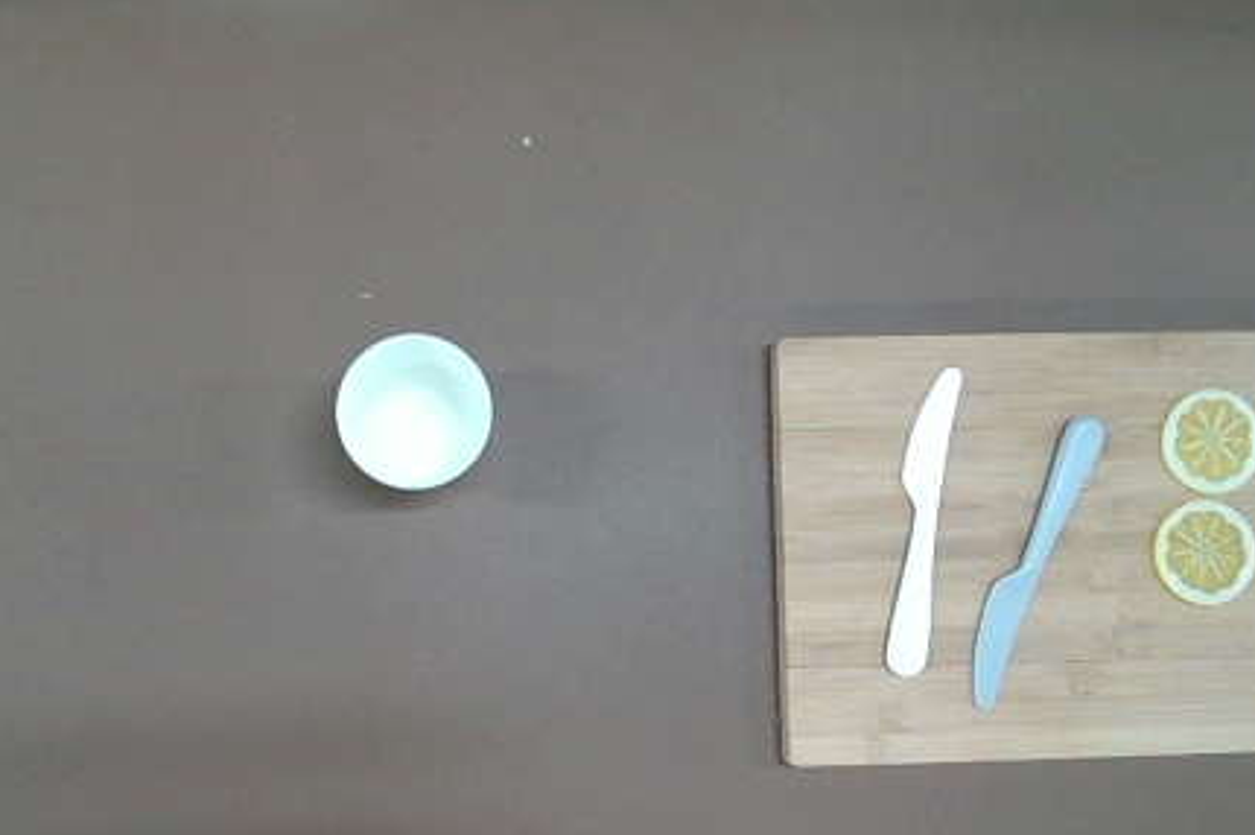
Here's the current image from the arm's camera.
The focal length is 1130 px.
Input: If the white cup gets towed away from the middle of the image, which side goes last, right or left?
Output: right
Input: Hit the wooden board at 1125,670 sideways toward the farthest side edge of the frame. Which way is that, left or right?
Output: left
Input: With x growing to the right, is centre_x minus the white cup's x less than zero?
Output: no
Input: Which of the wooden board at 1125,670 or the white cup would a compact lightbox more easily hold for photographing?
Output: the white cup
